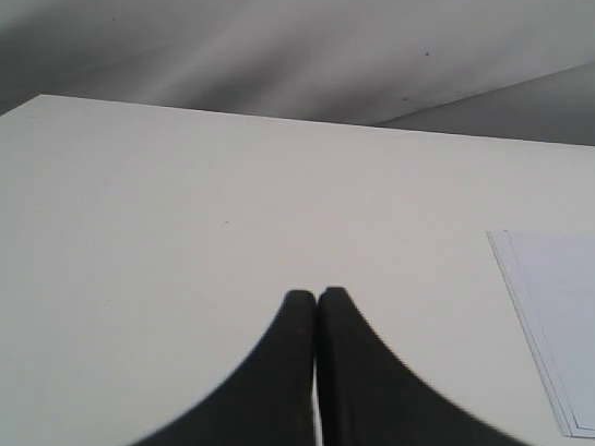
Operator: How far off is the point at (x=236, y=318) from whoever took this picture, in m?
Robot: 0.390 metres
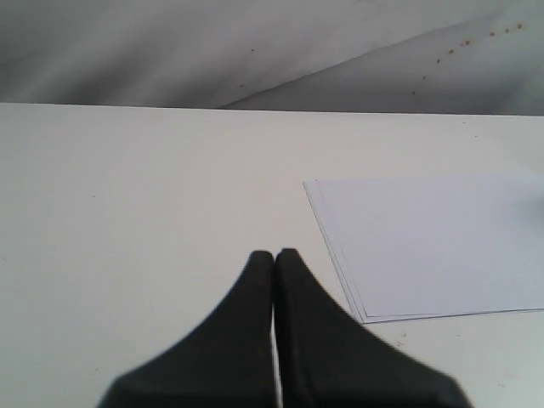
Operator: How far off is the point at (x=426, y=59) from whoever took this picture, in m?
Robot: 0.791 metres
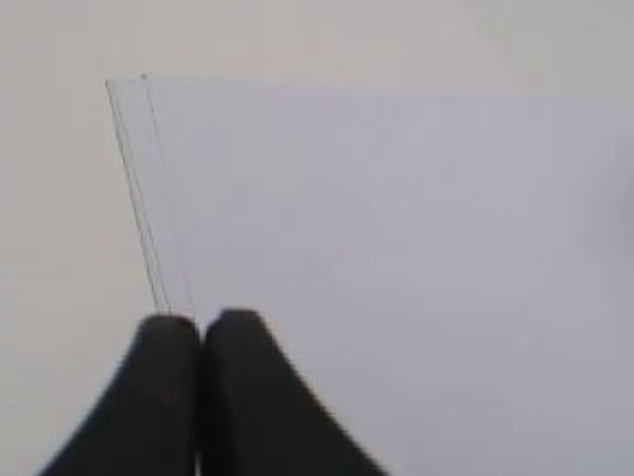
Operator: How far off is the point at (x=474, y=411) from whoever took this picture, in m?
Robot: 0.394 metres
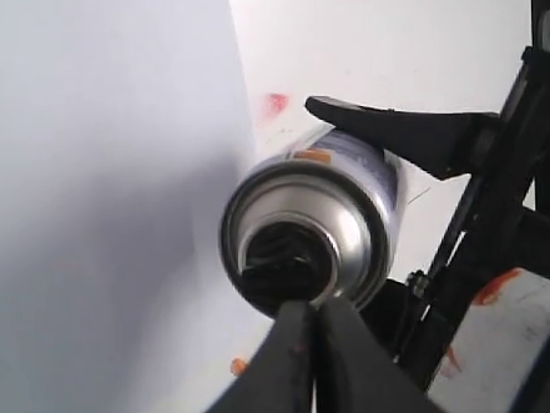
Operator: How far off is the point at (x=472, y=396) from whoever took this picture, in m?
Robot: 0.168 metres
